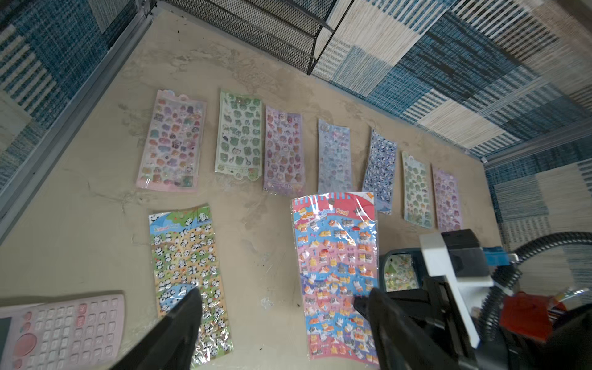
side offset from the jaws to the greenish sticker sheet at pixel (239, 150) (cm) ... left: 9.8
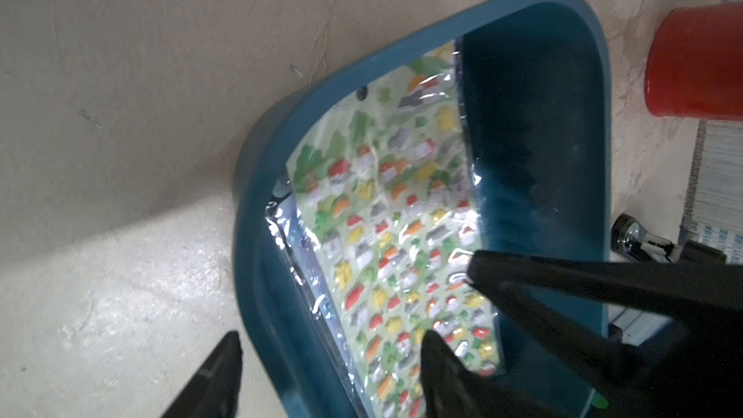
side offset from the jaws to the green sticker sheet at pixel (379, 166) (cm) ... right: 2.2
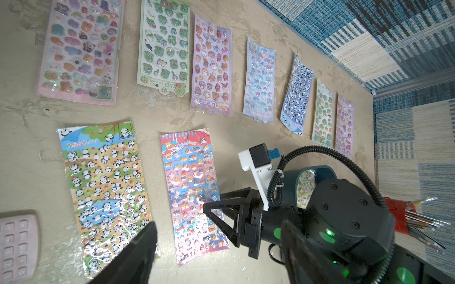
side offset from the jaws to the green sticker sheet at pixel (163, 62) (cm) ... left: 10.9
